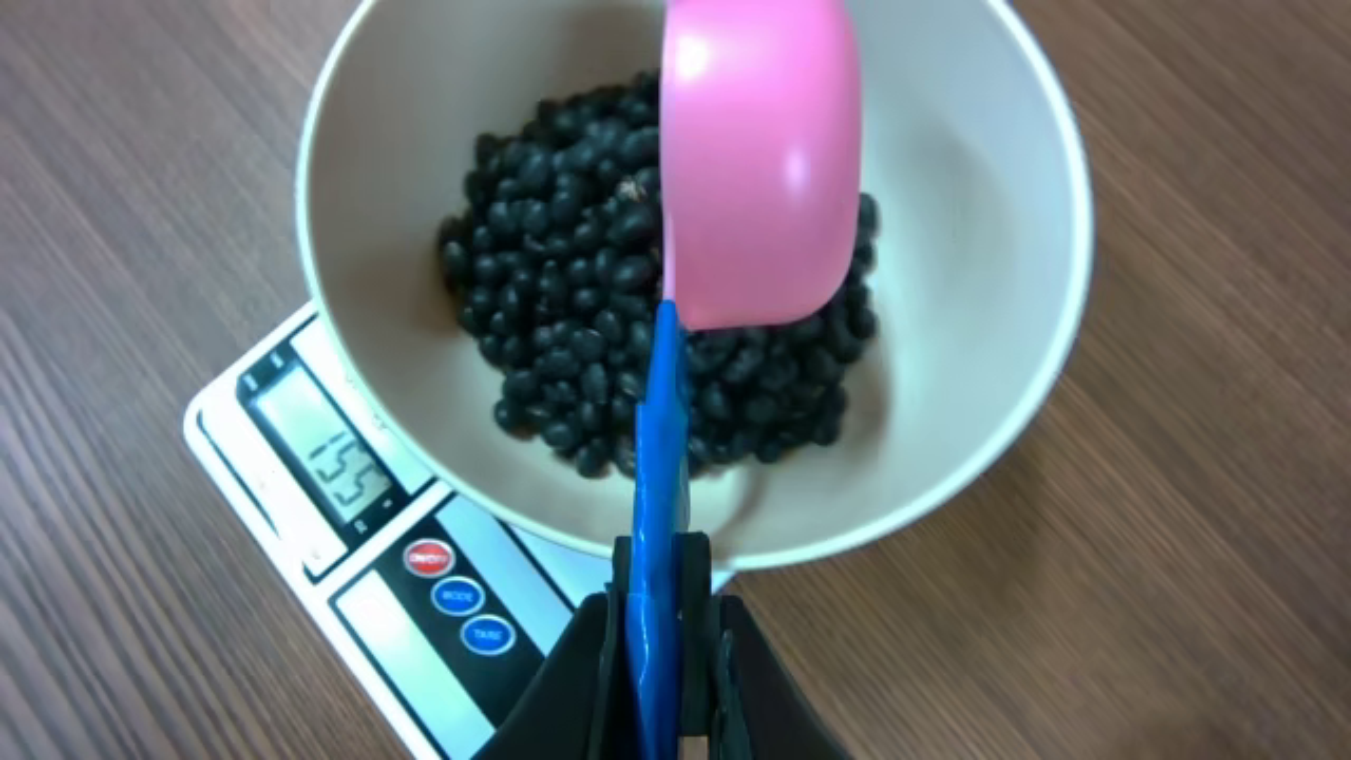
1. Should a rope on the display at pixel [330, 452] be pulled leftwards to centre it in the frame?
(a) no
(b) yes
a
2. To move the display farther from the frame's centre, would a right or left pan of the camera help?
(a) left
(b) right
b
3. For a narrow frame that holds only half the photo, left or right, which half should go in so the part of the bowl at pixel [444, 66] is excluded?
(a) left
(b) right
b
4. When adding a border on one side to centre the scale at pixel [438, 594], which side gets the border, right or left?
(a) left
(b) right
a
